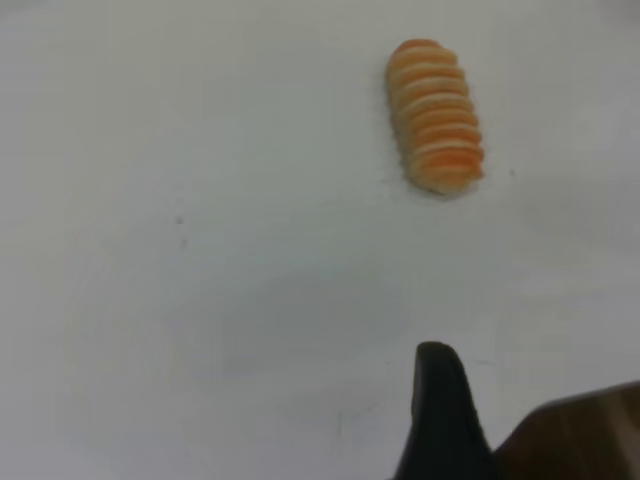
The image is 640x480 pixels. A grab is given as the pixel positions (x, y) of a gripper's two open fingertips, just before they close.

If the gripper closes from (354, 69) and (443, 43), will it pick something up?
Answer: No

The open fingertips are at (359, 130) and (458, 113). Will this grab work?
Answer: No

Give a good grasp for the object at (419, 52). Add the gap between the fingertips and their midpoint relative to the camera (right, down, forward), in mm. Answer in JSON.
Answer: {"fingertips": [[383, 129], [483, 113]], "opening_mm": 84, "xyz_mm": [89, -105, 513]}

